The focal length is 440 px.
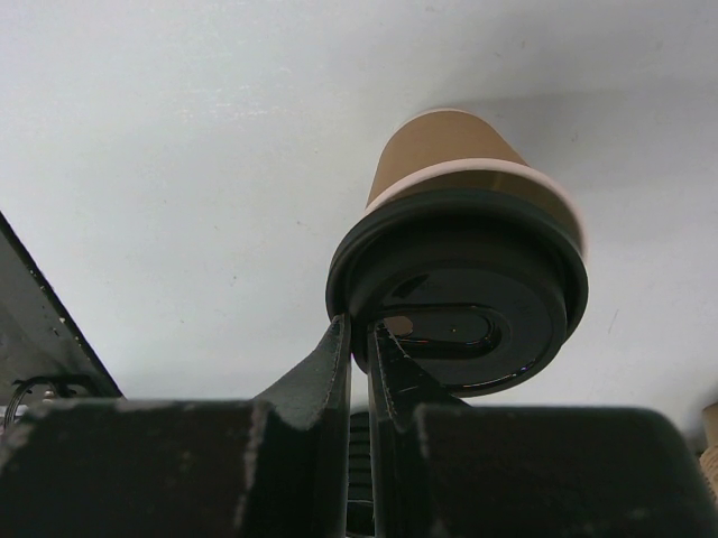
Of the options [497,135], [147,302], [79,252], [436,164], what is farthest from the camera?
[147,302]

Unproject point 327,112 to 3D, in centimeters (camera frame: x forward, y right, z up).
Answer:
(22.1, -1.9, 8.1)

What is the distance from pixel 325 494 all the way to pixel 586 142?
0.735 ft

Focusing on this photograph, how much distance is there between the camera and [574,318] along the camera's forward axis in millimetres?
146

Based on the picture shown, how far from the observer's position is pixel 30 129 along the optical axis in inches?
9.25

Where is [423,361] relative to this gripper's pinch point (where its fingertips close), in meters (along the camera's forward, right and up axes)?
(0.002, 0.022, -0.014)

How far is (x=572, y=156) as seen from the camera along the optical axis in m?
0.229

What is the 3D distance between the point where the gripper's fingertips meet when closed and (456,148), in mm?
77

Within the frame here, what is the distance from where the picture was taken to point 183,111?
8.83 inches

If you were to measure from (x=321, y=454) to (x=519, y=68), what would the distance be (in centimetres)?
20.9

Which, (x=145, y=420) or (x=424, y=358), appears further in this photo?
(x=424, y=358)

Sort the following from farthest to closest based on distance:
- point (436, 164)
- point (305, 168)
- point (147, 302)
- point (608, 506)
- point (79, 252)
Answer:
point (147, 302) → point (79, 252) → point (305, 168) → point (436, 164) → point (608, 506)

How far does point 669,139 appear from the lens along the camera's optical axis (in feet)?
0.724

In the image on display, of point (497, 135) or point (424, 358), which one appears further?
point (497, 135)

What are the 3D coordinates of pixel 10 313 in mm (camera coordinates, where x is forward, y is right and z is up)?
(323, -263, -31)

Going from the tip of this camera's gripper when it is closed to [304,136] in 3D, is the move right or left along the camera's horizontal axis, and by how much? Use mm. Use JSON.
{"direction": "left", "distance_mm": 30}

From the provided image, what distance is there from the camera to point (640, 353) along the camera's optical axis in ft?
1.052

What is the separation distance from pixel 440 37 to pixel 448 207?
11.4 cm

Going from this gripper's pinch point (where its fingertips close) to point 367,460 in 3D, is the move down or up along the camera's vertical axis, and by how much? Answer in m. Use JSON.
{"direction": "down", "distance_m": 0.129}

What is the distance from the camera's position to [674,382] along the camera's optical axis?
34.0cm

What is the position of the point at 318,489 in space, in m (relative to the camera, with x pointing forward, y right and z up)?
(0.058, -0.006, -0.029)

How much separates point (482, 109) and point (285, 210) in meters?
0.121

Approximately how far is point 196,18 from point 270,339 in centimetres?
21.3

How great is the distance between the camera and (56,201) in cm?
26.3

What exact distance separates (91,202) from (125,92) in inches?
3.07

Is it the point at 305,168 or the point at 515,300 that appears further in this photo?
the point at 305,168

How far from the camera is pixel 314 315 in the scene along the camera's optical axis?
0.312 m
